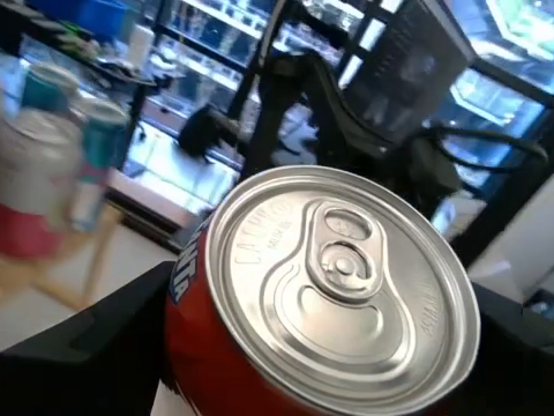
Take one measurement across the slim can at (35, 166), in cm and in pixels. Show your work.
Physical size ≈ 12.6 cm
Endpoints: (15, 257), (47, 113)
Size in pixels = sqrt((47 - 15)^2 + (257 - 113)^2) = 148 px
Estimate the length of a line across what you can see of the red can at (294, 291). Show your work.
Physical size ≈ 6.3 cm
Endpoints: (169, 291), (472, 291)
Size in pixels = 472 - 169 = 303 px
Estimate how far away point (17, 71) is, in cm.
310.8
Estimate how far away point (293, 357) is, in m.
0.063
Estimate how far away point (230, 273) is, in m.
0.070
